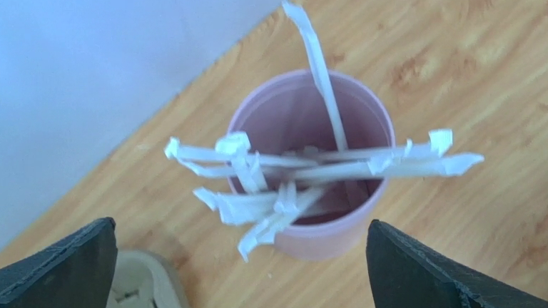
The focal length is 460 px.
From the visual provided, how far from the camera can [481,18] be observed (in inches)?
18.77

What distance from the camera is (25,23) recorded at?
0.293m

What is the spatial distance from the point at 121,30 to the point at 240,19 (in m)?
0.142

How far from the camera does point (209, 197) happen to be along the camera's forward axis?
0.240 m

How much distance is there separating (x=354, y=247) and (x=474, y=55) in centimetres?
22.2

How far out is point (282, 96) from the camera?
31.9 centimetres

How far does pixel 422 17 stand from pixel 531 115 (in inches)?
5.55

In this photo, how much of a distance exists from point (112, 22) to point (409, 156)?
0.244 meters

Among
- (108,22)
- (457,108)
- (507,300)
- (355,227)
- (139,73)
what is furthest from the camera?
(457,108)

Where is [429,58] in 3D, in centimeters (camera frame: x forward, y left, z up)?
(46.8, -15.1, 9.3)

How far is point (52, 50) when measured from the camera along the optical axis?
325 mm

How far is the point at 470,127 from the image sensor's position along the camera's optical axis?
0.443m

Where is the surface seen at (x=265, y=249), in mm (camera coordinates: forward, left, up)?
(423, 8, -88)

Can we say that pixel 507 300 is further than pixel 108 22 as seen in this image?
No

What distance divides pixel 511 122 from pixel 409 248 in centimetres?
37.6

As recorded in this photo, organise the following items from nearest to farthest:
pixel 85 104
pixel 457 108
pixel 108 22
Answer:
1. pixel 108 22
2. pixel 85 104
3. pixel 457 108

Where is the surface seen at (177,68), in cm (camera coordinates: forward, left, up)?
(45.0, 9.5, 8.3)

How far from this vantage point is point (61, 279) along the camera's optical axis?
99 millimetres

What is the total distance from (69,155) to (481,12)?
425mm

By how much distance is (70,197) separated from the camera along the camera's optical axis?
45.8cm

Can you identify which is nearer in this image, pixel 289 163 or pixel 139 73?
pixel 289 163

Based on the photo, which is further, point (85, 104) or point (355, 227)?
point (85, 104)

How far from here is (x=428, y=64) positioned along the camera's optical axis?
46.7 centimetres
